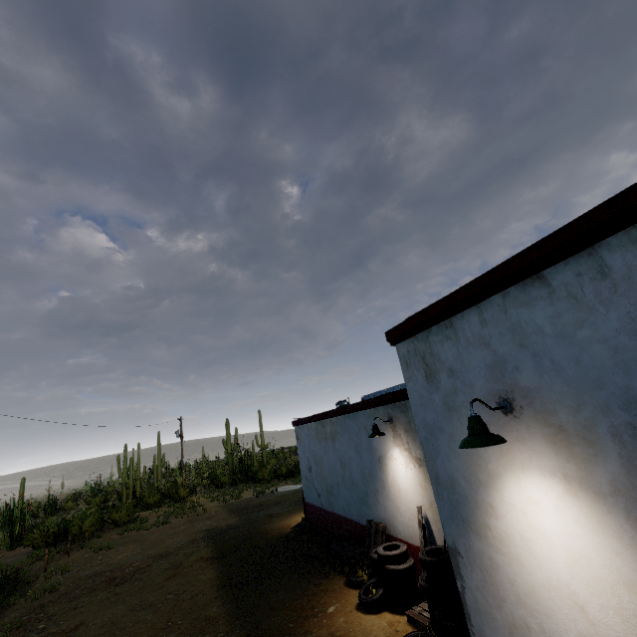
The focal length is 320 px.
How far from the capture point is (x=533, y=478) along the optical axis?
3.26 m

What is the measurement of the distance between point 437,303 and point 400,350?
3.86ft

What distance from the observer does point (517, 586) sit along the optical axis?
346 cm

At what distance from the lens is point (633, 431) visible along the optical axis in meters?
2.53

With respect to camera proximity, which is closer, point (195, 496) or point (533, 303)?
point (533, 303)

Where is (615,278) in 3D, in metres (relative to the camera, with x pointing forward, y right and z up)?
(2.61, 2.43, 0.33)

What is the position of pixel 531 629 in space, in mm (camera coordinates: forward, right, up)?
(3324, 2228, -3246)

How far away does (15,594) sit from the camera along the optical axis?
13.0 metres

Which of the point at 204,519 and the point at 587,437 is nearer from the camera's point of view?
the point at 587,437

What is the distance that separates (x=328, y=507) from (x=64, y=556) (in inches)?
655

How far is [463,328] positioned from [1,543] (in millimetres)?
47714

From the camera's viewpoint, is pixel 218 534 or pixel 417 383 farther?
pixel 218 534

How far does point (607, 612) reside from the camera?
2723 millimetres

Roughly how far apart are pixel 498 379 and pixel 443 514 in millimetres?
2199

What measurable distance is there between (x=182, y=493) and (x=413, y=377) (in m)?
33.1

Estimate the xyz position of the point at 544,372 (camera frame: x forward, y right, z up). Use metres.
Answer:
(3.13, 2.23, -0.53)

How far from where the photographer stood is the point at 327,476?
11750 mm

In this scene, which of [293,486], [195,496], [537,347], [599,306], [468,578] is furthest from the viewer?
[195,496]

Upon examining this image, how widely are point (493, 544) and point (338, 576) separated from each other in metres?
6.40

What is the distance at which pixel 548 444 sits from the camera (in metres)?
3.12

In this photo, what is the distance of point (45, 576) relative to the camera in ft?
46.6

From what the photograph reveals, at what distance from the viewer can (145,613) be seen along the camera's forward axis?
8.31 meters

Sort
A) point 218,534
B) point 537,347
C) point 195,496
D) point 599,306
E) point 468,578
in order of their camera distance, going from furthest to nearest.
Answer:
point 195,496
point 218,534
point 468,578
point 537,347
point 599,306
